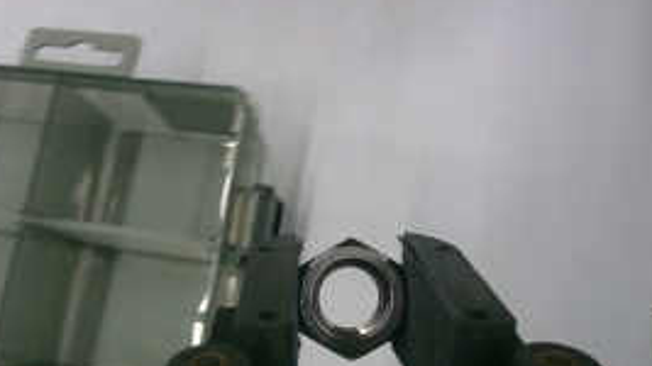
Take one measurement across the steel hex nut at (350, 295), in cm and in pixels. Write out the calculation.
Real size ≈ 2.0 cm
Edges: (348, 240), (353, 357)
Apparent size = sqrt((353 - 348)^2 + (357 - 240)^2) = 117 px
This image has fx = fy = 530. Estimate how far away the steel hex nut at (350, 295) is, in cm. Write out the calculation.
Depth = focal length * real size / apparent size = 530 * 2.0 / 117 = 9.1 cm
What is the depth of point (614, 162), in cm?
18.7
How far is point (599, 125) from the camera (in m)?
0.190
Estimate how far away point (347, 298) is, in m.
0.190
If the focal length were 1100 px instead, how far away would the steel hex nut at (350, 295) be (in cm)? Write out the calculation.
Depth = focal length * real size / apparent size = 1100 * 2.0 / 117 = 18.8 cm
